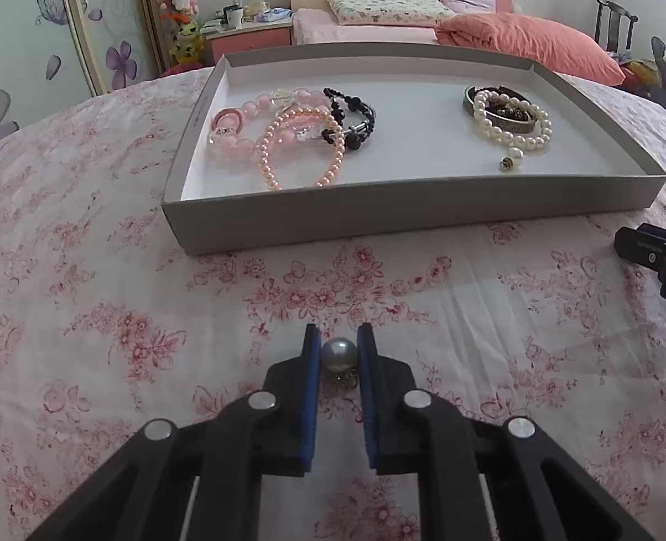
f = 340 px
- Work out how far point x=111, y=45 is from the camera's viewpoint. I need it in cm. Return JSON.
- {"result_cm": 108.5}
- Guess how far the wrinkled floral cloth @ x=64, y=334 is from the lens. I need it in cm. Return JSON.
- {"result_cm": 12.9}
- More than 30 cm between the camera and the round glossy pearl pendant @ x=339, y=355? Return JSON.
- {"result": false}
